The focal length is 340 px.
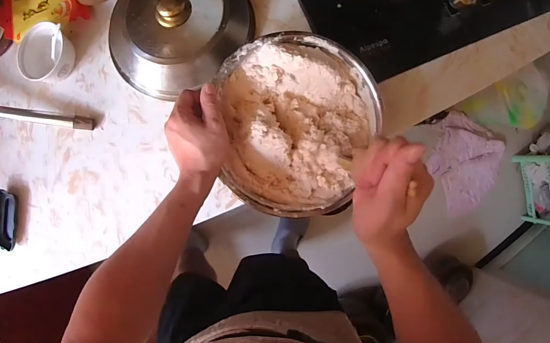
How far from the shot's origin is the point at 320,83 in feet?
1.46

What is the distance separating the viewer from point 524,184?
112.0cm

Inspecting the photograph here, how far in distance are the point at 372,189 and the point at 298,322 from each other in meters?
0.28

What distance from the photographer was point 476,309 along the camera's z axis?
2.793 ft

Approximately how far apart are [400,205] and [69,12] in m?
0.59

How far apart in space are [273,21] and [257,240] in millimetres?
990

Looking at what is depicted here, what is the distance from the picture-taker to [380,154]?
27.3cm

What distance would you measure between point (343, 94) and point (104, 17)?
41.9 centimetres

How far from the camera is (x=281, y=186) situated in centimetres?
47.0

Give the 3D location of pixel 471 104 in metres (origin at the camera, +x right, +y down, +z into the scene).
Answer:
(0.776, -0.244, 1.166)

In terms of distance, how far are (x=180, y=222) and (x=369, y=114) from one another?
11.55 inches

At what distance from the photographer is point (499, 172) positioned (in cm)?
118.6

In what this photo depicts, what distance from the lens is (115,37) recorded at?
0.45 meters

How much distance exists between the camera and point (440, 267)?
1153 millimetres

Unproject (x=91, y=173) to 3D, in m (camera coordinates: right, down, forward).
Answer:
(-0.303, 0.013, 0.505)

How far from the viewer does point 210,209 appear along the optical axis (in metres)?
0.52

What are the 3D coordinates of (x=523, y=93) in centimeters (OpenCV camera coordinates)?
(84.1, -23.3, 90.1)
